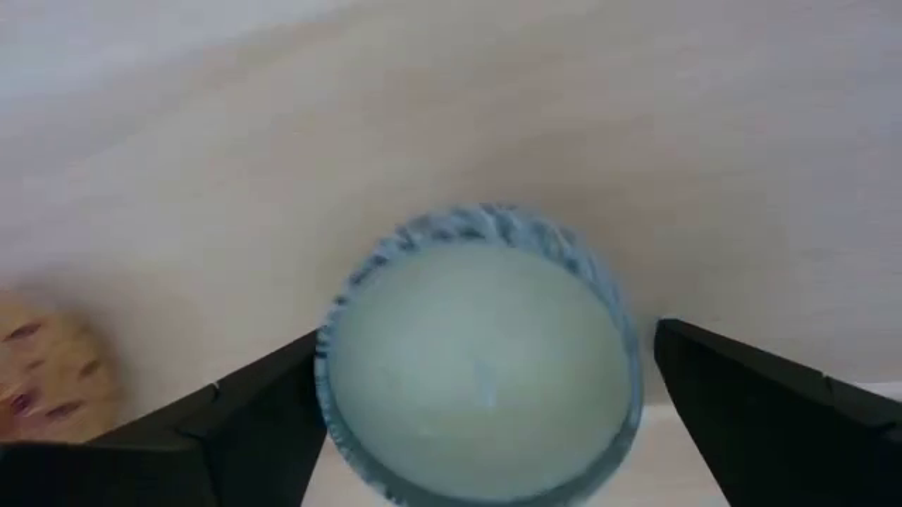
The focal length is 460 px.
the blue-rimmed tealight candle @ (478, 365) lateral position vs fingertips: 6mm left
